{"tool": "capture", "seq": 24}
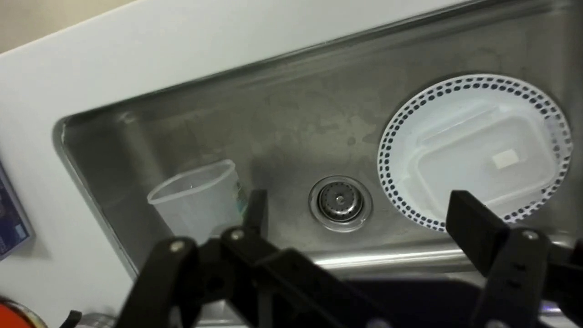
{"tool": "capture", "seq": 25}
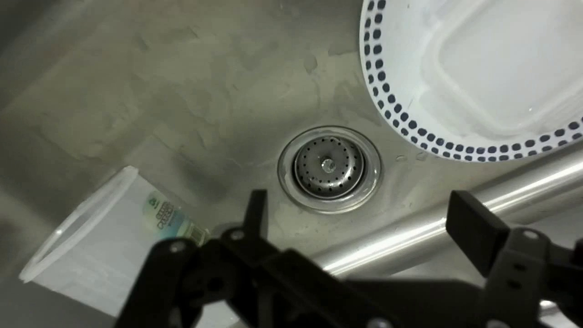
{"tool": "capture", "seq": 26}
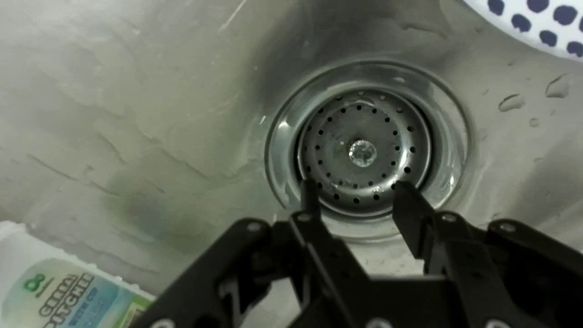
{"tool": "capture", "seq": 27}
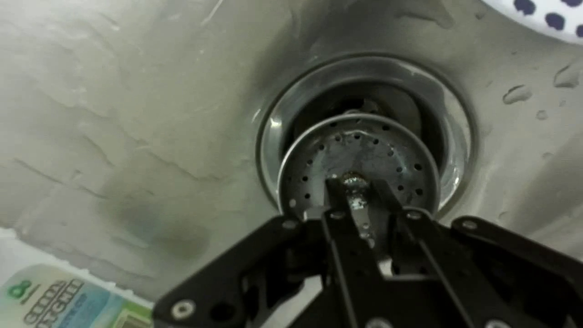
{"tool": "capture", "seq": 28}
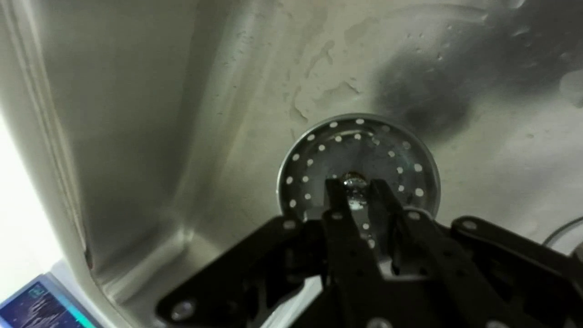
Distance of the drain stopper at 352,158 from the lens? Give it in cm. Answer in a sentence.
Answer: It's about 17.5 cm away.
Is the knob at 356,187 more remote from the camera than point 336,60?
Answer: No.
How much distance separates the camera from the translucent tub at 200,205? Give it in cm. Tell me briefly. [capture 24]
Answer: 52.6 cm from the camera.
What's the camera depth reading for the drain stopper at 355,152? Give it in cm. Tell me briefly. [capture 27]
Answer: 16.7 cm.
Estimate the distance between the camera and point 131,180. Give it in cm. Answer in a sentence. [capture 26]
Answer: It's 19.8 cm away.
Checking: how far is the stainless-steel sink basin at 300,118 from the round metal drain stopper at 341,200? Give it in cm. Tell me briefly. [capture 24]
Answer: Somewhere around 16.6 cm.
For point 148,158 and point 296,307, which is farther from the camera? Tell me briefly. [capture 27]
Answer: Point 296,307, by depth.
